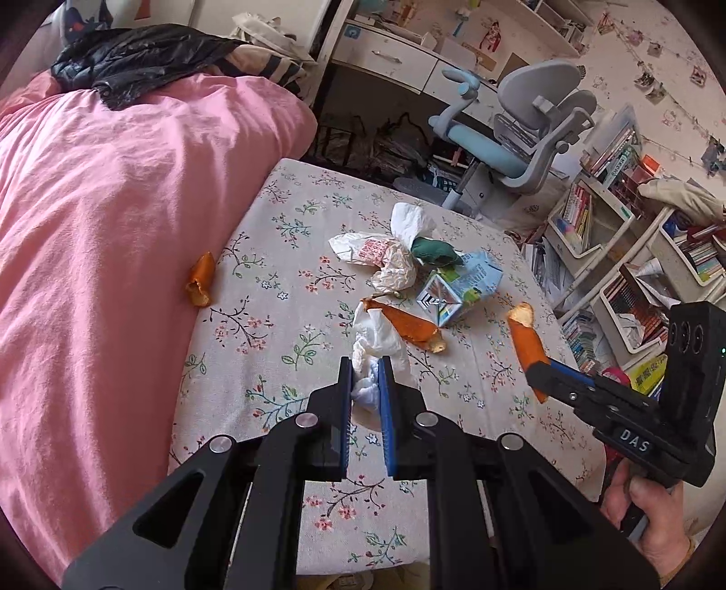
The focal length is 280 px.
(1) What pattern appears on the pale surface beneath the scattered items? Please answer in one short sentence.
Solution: The surface bears a floral pattern of small flowers, branches and leaves.
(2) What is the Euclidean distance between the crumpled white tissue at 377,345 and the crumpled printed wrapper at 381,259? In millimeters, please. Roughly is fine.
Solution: about 179 millimetres
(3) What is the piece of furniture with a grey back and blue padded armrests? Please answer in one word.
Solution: Chair
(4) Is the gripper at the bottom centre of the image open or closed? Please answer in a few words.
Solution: Nearly closed, holding an item
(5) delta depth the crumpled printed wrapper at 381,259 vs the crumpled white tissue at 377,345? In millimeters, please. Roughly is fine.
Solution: about 167 millimetres
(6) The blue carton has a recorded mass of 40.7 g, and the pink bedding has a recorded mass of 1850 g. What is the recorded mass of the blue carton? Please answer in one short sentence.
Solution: The recorded mass of the blue carton is 40.7 g.
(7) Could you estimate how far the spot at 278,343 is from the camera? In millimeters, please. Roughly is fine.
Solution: about 215 millimetres
